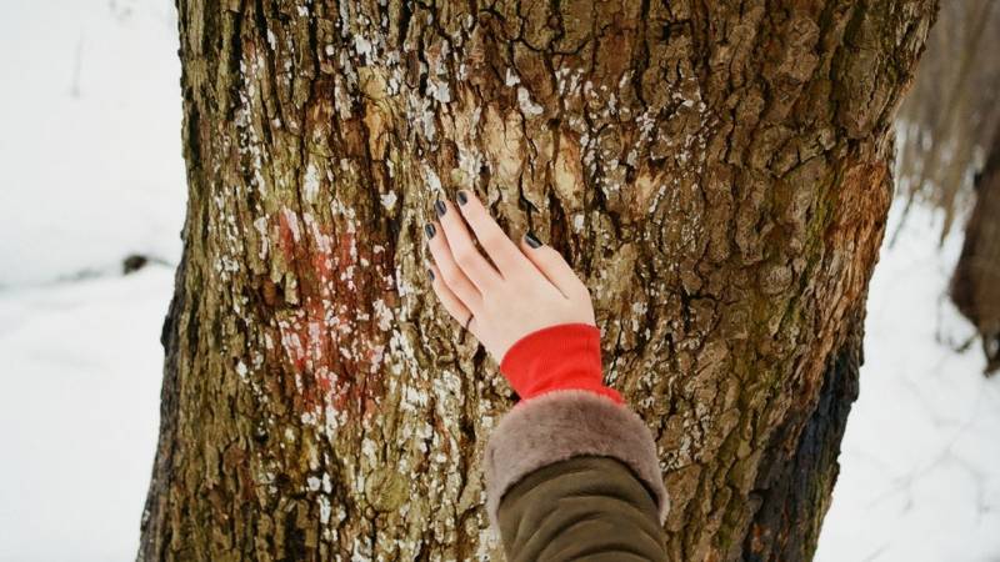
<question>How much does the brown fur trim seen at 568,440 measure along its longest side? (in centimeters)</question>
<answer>Around 12.0 cm, longest side.</answer>
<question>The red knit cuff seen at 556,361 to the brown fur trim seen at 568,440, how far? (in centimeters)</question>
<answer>It comes to 6.1 cm.</answer>
